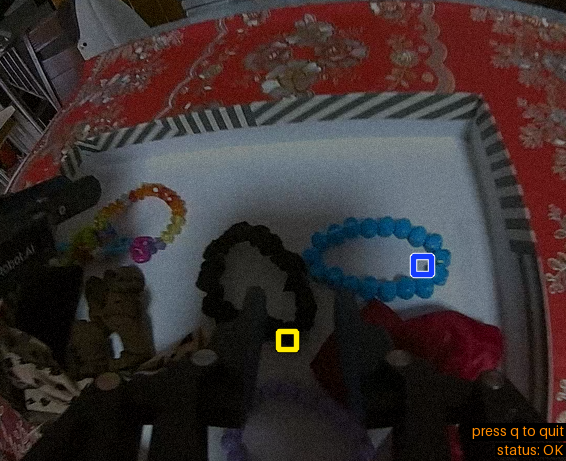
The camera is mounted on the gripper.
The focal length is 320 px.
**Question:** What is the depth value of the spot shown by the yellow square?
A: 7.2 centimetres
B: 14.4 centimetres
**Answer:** B: 14.4 centimetres

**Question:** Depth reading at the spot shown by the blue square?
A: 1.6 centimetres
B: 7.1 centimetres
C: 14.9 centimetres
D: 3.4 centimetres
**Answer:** C: 14.9 centimetres

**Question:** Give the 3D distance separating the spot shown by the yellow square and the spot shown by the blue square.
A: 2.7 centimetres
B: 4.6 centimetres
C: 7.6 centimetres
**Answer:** C: 7.6 centimetres

